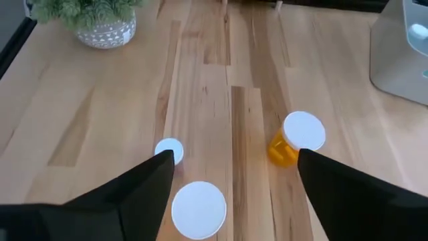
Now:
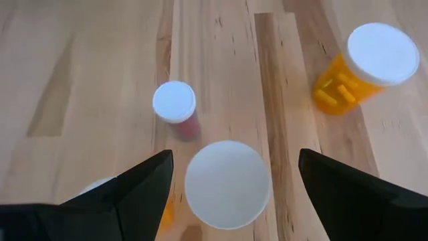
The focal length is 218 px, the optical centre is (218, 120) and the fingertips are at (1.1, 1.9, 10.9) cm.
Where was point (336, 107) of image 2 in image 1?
[282, 161]
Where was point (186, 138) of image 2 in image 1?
[175, 177]
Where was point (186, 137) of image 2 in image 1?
[175, 176]
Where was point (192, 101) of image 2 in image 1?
[181, 151]
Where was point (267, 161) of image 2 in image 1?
[230, 198]
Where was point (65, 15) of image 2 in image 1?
[88, 73]
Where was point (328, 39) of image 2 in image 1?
[282, 111]
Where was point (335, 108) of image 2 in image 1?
[282, 162]
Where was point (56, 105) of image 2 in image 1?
[74, 142]
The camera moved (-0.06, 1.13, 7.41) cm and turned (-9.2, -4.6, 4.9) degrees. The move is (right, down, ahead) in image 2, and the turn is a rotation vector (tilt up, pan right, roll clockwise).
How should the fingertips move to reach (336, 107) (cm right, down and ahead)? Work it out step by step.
In image 1: (282, 161)
Lens distortion: small
With the camera's turn undone = (282, 161) rotated by (9.2, 4.6, -4.9) degrees = (302, 120)
Disparity in x = 302 - 336 = -34 px
Pixels from centre = 302 - 218 = 84 px
Depth = (focal length * move right - pixels from centre * move ahead) / disparity = (218 * (-0.06) - 84 * 7.41) / (-34) = (-13.08 - 622.44) / (-34) = -635.52 / (-34) = 18.7 cm
Right of the camera = (x - centre x) * depth / focal length = (336 - 218) * 18.7 / 218 = 10.1 cm
Down from the camera = (y - centre y) * depth / focal length = (107 - 120) * 18.7 / 218 = -1.1 cm
Offset = (right, down, depth) - fingertips = (10.1, -1.1, 18.7) - (1.1, 1.9, 10.9) = (9.0, -3.0, 7.8) cm
Between the fingers? no
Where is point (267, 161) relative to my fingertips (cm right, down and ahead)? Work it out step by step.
In image 1: (230, 198)
Lens distortion: small
With the camera's turn undone = (230, 198) rotated by (9.2, 4.6, -4.9) degrees = (252, 159)
Disparity in x = 252 - 267 = -15 px
Pixels from centre = 252 - 218 = 34 px
Depth = (focal length * move right - pixels from centre * move ahead) / disparity = (218 * (-0.06) - 34 * 7.41) / (-15) = (-13.08 - 251.94) / (-15) = -265.02 / (-15) = 17.7 cm
Right of the camera = (x - centre x) * depth / focal length = (267 - 218) * 17.7 / 218 = 4.0 cm
Down from the camera = (y - centre y) * depth / focal length = (161 - 120) * 17.7 / 218 = 3.3 cm
Offset = (right, down, depth) - fingertips = (4.0, 3.3, 17.7) - (1.1, 1.9, 10.9) = (2.9, 1.4, 6.8) cm
Between the fingers? no
